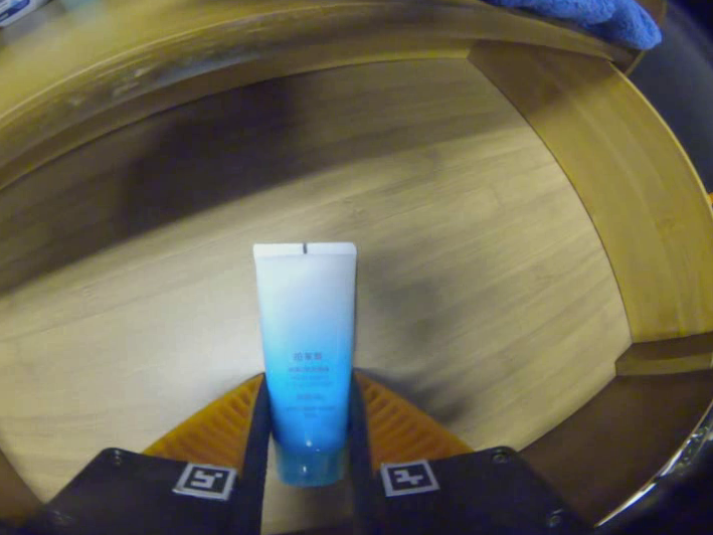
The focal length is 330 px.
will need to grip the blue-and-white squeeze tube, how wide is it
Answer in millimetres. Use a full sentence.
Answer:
The blue-and-white squeeze tube measures 35 millimetres across.
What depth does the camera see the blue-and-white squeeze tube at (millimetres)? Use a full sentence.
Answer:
The depth at the blue-and-white squeeze tube is 122 millimetres.
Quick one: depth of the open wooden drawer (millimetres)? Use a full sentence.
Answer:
The distance from the camera to the open wooden drawer is 181 millimetres.
